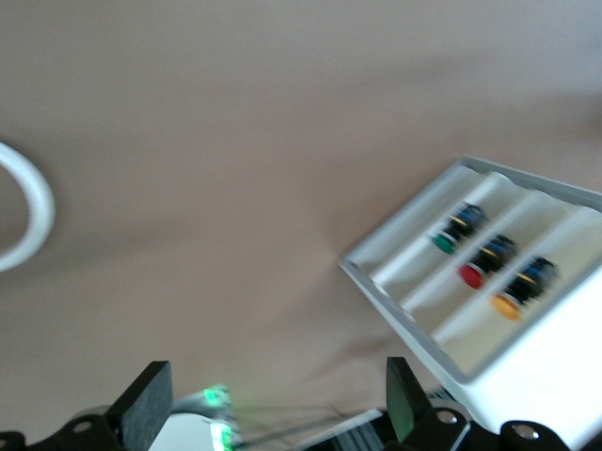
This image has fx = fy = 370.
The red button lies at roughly 47.3cm from the camera.
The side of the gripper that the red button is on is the right.
